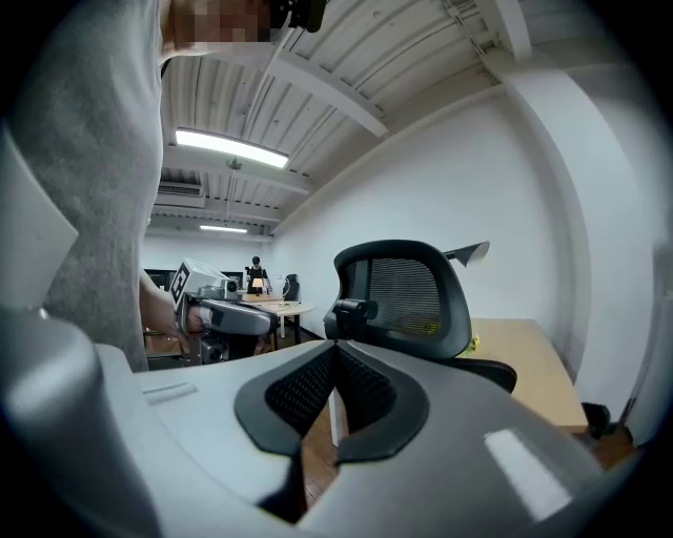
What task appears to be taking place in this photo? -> A person appears to be operating a hand-held gripper device in an office.
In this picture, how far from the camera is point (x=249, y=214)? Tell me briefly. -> 3.361 metres from the camera.
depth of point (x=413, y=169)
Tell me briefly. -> Depth: 1.290 metres.
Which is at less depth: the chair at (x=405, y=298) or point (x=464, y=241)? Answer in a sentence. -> The chair at (x=405, y=298) is closer to the camera.
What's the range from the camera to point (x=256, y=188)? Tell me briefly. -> Looks like 2.785 metres.
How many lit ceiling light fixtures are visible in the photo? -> Two
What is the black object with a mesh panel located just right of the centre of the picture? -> An office chair
